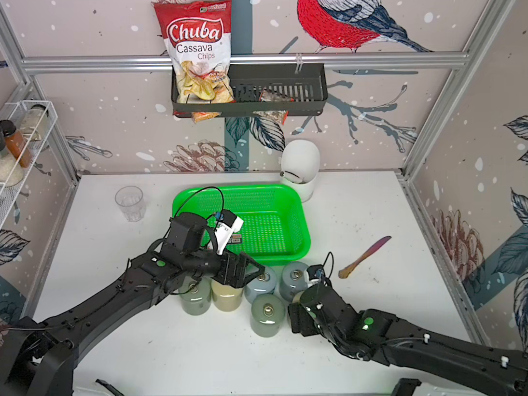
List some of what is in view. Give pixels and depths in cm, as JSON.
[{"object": "white wire spice rack", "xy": [31, 123], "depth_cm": 85.4}, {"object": "white cylindrical device", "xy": [301, 159], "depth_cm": 109.1}, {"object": "Chuba cassava chips bag", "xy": [203, 73], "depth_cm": 87.3}, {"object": "snack packet in basket", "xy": [266, 96], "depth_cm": 92.5}, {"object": "pale spice jar", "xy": [33, 125], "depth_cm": 85.1}]
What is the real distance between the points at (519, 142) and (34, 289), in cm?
129.5
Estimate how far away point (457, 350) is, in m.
0.50
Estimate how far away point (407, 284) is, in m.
0.96
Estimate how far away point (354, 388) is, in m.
0.80
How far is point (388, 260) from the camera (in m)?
1.02
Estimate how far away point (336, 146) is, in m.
1.22
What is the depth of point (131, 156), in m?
1.24
